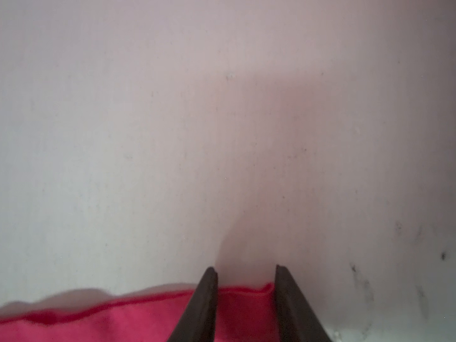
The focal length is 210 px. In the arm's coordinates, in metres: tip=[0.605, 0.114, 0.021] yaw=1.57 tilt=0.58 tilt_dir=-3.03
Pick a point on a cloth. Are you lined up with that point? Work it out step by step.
Cloth: at (133, 323)
Going straight down, the gripper lands at: (243, 275)
Offset right in the image ~ -0.049 m
Offset up in the image ~ -0.019 m
Image right, in the arm's axes = (cos(yaw), sin(yaw)) = (cos(1.57), sin(1.57)) = (0.001, 1.000)
Image up, in the arm's axes = (-sin(yaw), cos(yaw)) = (-1.000, 0.001)
Move = offset right * image right + offset up * image up = -0.049 * (0.001, 1.000) + (-0.019) * (-1.000, 0.001) = (0.019, -0.049) m
Goal = tip + move = (0.605, 0.114) + (0.019, -0.049) = (0.624, 0.065) m
Distance to move = sqrt(0.019**2 + (-0.049)**2) = 0.053 m
Lined up (within 0.02 m)? 0.053 >= 0.02, so no
